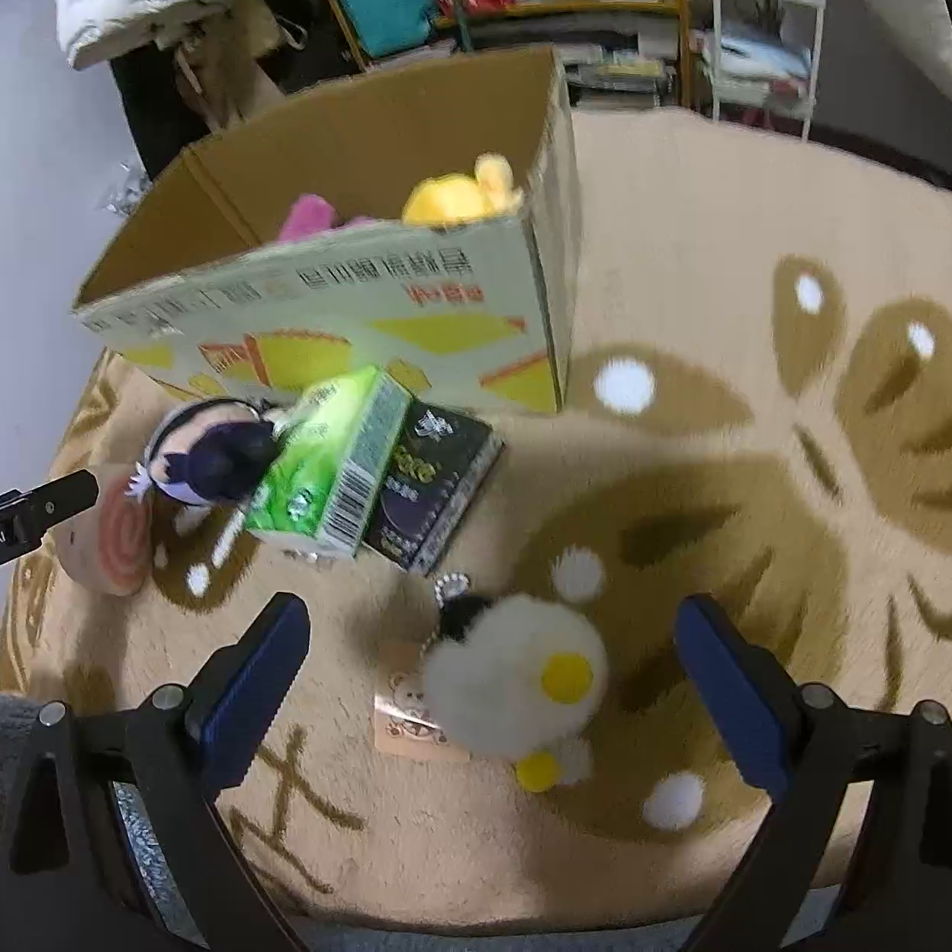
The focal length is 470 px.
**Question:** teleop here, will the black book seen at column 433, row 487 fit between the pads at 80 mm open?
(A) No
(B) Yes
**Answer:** B

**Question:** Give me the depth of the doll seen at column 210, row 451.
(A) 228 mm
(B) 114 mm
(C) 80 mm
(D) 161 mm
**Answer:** D

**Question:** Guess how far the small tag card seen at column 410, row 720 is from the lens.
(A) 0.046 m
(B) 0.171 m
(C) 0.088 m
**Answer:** B

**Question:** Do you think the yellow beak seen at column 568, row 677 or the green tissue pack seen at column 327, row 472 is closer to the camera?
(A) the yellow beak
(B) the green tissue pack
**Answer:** A

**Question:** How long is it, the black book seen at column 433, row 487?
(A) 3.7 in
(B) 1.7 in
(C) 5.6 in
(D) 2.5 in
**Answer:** D

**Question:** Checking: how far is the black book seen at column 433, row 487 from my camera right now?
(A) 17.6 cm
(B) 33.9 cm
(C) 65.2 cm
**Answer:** A

